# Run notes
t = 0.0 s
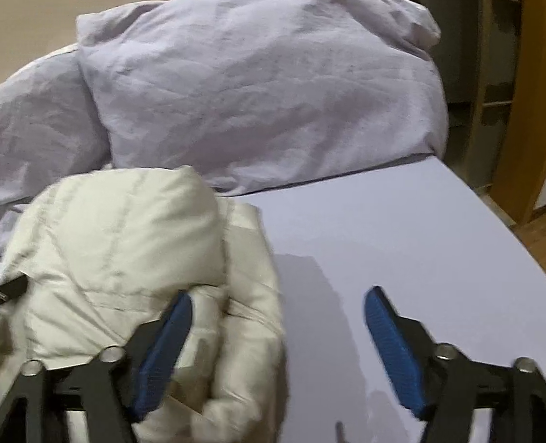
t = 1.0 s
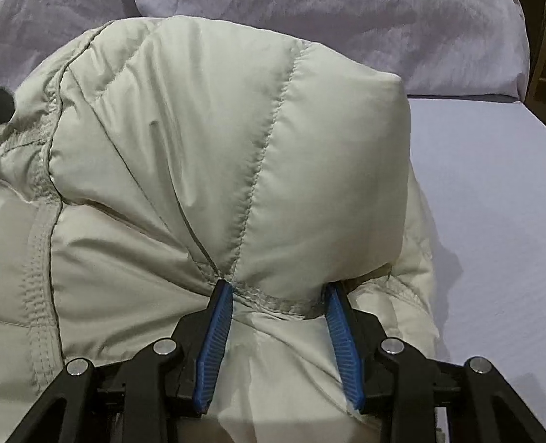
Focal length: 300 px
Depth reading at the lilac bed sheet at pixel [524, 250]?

17.9 cm

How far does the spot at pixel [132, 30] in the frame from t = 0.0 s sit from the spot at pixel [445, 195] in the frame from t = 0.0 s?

54.0 cm

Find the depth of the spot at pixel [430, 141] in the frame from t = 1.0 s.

27.0 cm

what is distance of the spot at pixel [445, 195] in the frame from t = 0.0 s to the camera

39.1 cm

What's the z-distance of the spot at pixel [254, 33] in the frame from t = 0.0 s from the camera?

35.0 cm

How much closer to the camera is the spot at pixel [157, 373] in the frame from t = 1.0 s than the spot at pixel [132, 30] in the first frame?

29.6 cm

